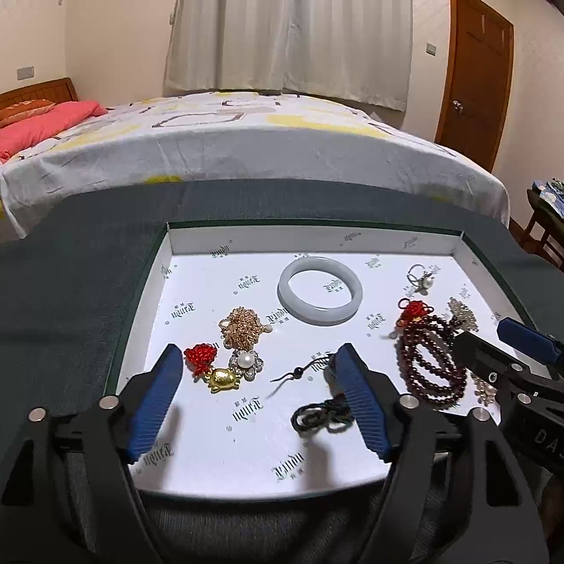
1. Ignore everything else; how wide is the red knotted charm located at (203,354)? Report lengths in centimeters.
2.0
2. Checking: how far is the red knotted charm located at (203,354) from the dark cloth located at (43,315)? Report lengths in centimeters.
16.2
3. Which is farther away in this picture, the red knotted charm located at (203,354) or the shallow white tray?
red knotted charm
